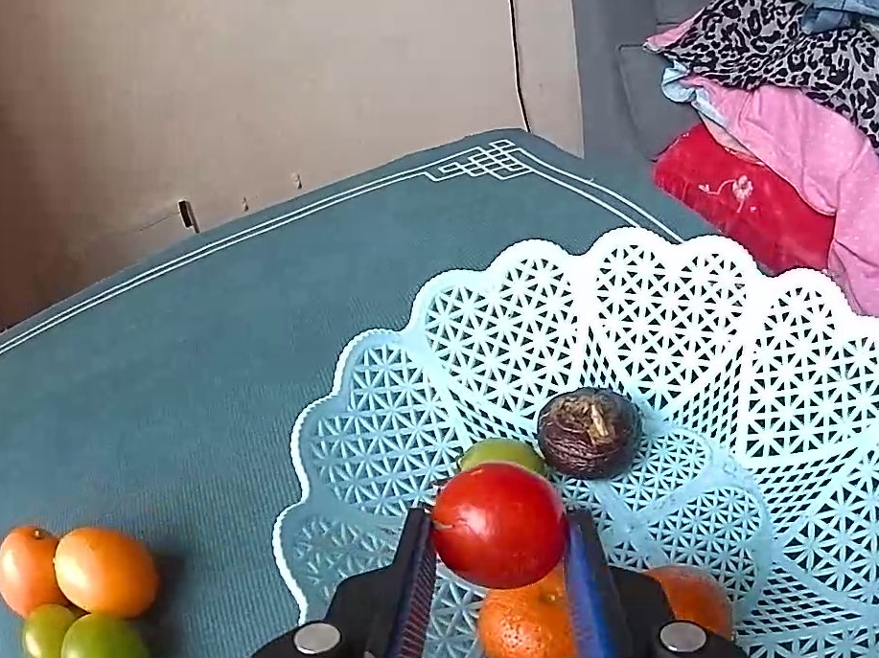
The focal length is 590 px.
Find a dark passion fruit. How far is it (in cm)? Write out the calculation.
Pixel: (589, 429)
Endpoints: (537, 433), (638, 433)
Size in the image = 638 - 537 = 101 px
True size ≈ 3.7 cm
Depth = focal length × true size / size in the image = 590 × 3.7 / 101 = 21.6 cm
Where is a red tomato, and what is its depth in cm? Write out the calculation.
Pixel: (498, 520)
Endpoints: (433, 530), (564, 520)
Size in the image = √((564 - 433)² + (530 - 520)²) = 131 px
True size ≈ 2.6 cm
Depth = focal length × true size / size in the image = 590 × 2.6 / 131 = 11.7 cm
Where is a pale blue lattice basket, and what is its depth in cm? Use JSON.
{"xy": [780, 407], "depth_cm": 21.2}
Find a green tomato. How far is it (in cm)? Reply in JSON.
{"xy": [46, 628], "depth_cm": 16.1}
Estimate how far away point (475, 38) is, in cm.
132.7
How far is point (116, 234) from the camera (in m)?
1.128
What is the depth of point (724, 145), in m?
1.278
